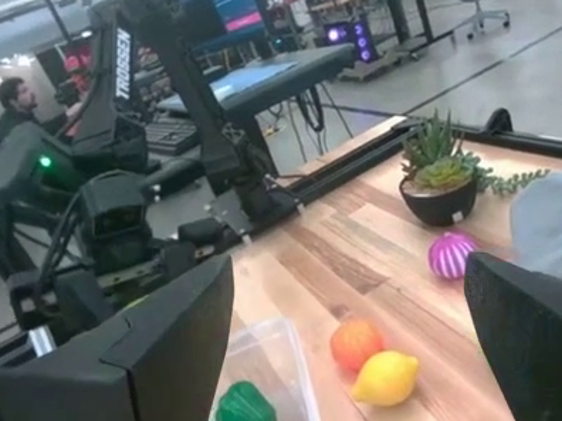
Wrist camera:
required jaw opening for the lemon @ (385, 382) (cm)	5
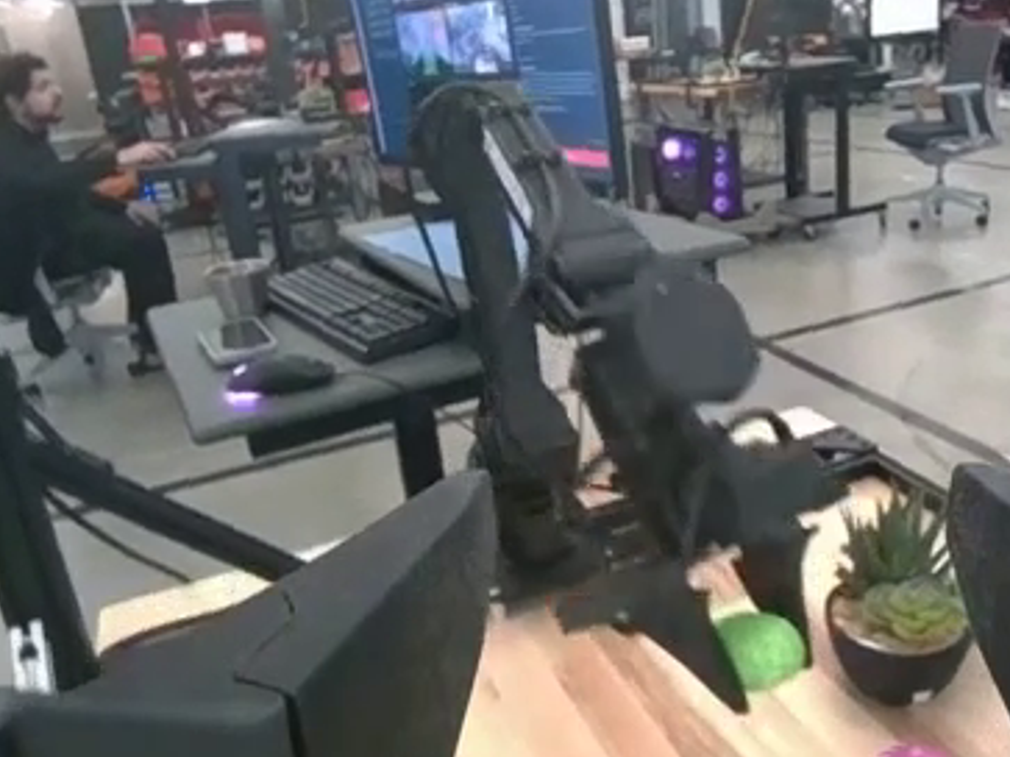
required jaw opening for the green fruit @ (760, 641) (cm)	4
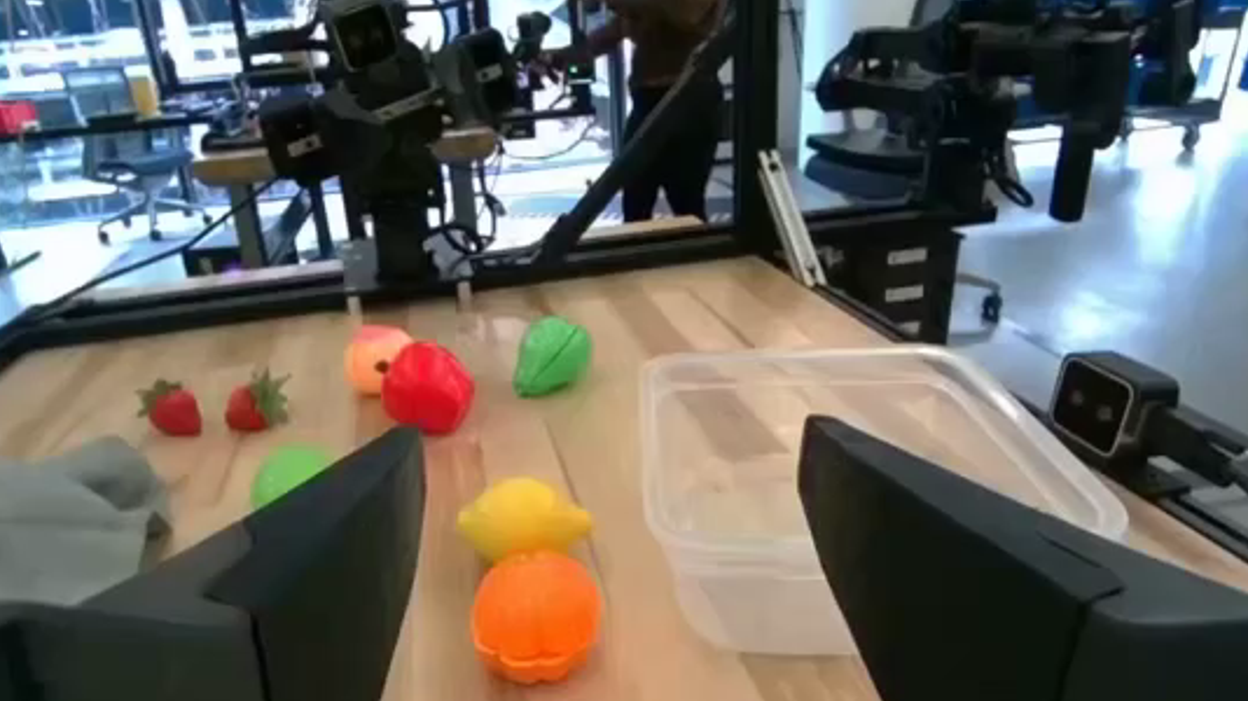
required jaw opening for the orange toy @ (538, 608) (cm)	5
